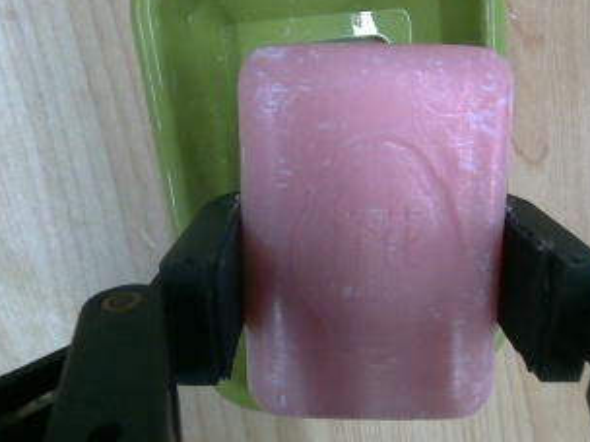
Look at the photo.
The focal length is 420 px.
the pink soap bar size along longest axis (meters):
0.072
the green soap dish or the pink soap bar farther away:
green soap dish
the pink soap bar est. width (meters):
0.050
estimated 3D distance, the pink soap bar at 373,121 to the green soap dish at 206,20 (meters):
0.071
